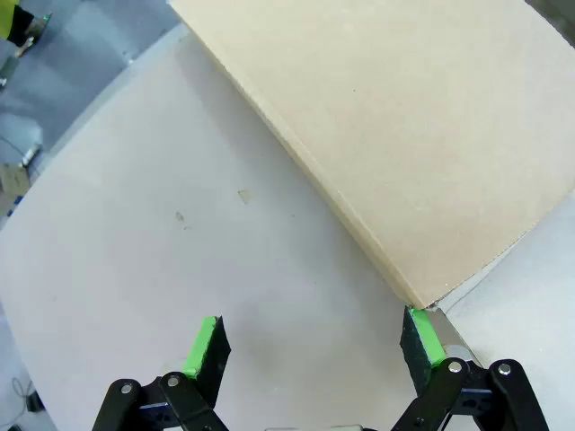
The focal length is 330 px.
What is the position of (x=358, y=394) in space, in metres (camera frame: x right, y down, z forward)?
(0.054, 0.119, 0.200)

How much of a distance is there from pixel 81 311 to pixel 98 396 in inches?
3.00

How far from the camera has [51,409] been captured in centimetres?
22.2

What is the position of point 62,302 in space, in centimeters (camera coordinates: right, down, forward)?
(-19.0, 6.9, 23.5)

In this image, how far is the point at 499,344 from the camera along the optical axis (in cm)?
17.9

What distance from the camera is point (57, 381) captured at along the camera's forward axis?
0.224 meters

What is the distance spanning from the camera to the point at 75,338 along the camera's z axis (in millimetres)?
229

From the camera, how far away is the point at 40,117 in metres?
1.228

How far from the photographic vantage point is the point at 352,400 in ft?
0.655

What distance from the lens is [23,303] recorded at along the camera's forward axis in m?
0.238

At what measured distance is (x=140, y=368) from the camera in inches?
8.70

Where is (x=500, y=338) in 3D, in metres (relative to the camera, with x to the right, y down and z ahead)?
(0.153, 0.081, 0.180)

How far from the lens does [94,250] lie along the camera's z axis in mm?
238
